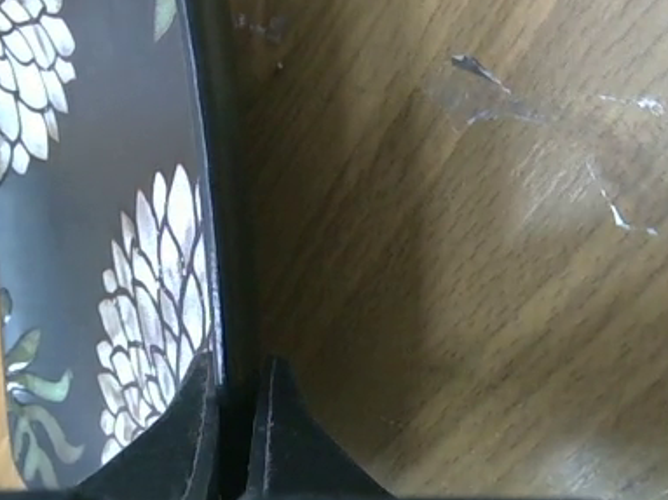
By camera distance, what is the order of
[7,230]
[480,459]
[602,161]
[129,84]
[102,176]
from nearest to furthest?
[602,161]
[480,459]
[129,84]
[102,176]
[7,230]

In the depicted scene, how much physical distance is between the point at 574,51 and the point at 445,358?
0.218 ft

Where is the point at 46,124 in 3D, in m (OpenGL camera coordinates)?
(-0.092, 0.040, -0.214)

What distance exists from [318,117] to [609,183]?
6.8 centimetres

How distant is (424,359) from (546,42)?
7.0 cm

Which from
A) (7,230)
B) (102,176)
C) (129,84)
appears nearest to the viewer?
(129,84)

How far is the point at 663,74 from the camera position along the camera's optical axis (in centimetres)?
11.4

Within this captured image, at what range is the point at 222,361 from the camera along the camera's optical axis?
4.73 inches

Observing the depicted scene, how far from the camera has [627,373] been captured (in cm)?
12.6

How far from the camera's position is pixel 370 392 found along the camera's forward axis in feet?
0.548

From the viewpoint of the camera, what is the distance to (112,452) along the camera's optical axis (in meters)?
0.214

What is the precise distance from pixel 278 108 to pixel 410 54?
40 mm

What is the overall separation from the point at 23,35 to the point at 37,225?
6.4cm

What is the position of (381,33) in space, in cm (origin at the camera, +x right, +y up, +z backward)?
(1.0, 4.5, -14.8)

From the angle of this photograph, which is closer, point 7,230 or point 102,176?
point 102,176

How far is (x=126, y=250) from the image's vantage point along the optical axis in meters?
0.190

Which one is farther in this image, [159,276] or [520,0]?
[159,276]

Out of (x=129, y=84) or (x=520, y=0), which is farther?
(x=129, y=84)

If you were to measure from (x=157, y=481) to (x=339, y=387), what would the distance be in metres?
0.097

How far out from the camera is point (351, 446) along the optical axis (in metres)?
0.174

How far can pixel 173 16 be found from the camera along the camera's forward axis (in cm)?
14.9

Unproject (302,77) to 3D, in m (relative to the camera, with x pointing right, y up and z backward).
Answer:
(-0.008, 0.041, -0.164)

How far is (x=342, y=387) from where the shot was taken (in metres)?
0.173
